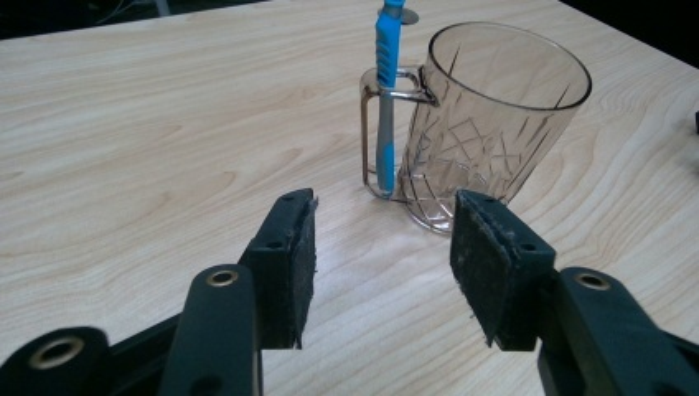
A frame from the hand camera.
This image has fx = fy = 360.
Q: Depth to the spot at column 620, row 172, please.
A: about 279 millimetres
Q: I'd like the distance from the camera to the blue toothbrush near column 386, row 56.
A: about 163 millimetres
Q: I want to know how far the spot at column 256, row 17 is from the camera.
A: about 380 millimetres
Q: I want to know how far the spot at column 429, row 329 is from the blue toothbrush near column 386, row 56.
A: about 137 millimetres
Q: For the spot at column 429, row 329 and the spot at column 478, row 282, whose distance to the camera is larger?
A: the spot at column 429, row 329
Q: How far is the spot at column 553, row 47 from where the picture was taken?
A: about 185 millimetres
